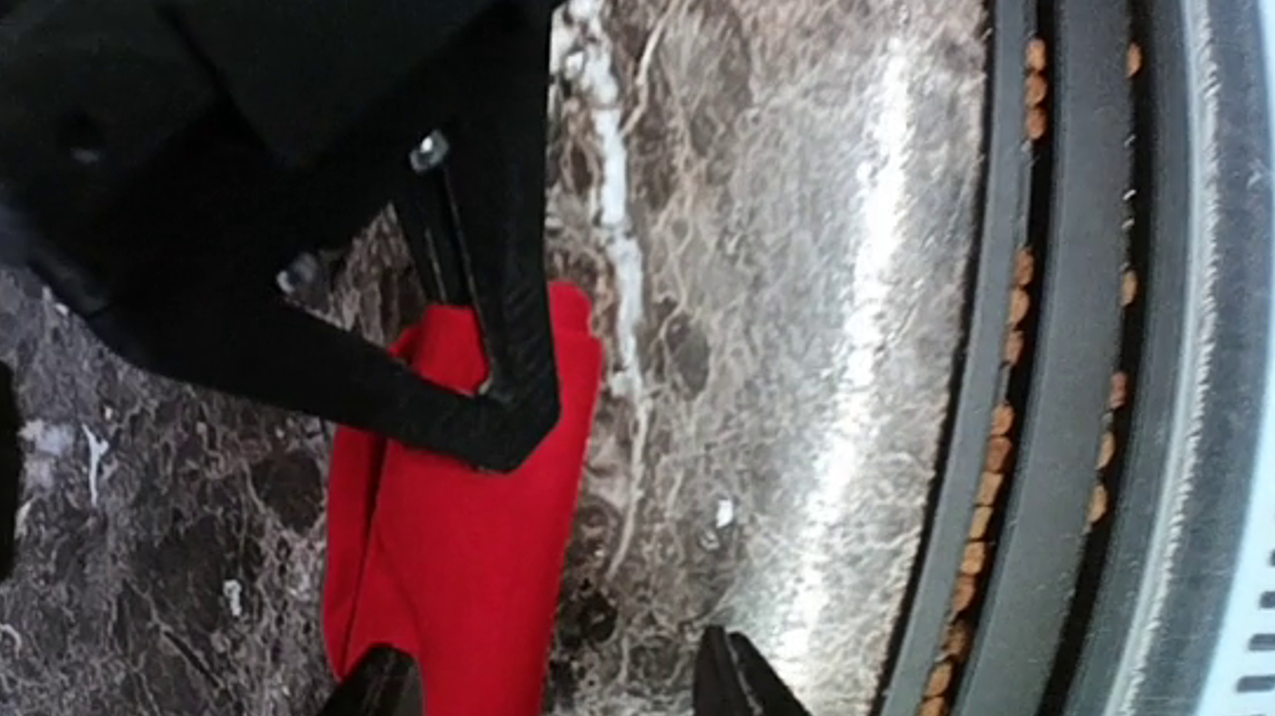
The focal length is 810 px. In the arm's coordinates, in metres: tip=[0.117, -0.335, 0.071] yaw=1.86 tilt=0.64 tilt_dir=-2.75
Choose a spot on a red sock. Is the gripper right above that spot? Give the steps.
Red sock: at (447, 550)
Where the gripper would land: (578, 578)
Error right in the image ≈ -0.020 m
Error up in the image ≈ 0.010 m
Image right, in the arm's axes = (cos(yaw), sin(yaw)) = (cos(1.86), sin(1.86)) = (-0.285, 0.958)
Image up, in the arm's axes = (-sin(yaw), cos(yaw)) = (-0.958, -0.285)
Move = error right × image right + error up × image up = -0.020 × (-0.285, 0.958) + 0.010 × (-0.958, -0.285) = (-0.004, -0.022) m
New position = tip + move = (0.117, -0.335) + (-0.004, -0.022) = (0.113, -0.357) m
Distance to move = √((-0.004)² + (-0.022)²) = 0.022 m
Lined up (within 0.02 m)? 0.022 ≥ 0.02, so no
